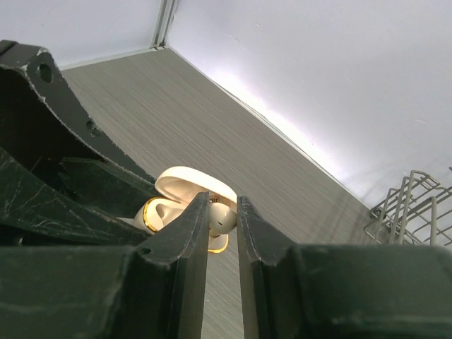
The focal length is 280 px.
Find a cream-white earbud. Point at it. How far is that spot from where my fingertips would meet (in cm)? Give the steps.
Where the fingertips would meet: at (221, 202), depth ≈ 14.9 cm
Cream-white earbud: at (222, 217), depth ≈ 15.0 cm
Forward = object depth − fingertip depth = 15.0 − 14.9 = 0.1 cm
Right of the fingertips ≈ 0.0 cm
Down from the fingertips ≈ 0.8 cm
Straight-line distance = √(forward² + right² + down²) = √(0.1² + 0.0² + 0.8²) = 0.8 cm
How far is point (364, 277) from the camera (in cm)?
3.1
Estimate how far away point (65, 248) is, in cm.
3.4
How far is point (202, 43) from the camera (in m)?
0.775
